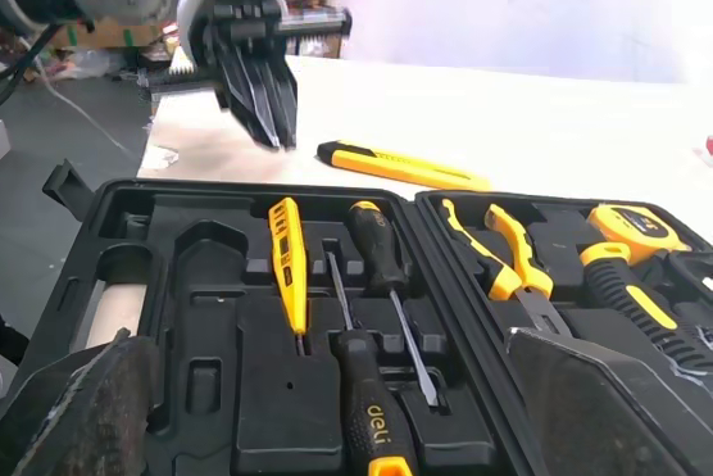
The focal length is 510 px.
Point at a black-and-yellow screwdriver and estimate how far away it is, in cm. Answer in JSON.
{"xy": [375, 424], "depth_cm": 18.6}
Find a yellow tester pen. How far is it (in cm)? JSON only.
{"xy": [341, 154], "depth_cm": 41.7}
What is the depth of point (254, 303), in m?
0.242
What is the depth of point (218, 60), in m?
0.281
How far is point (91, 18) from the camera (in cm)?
32.9
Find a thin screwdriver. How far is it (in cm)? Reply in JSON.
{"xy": [372, 234], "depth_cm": 29.1}
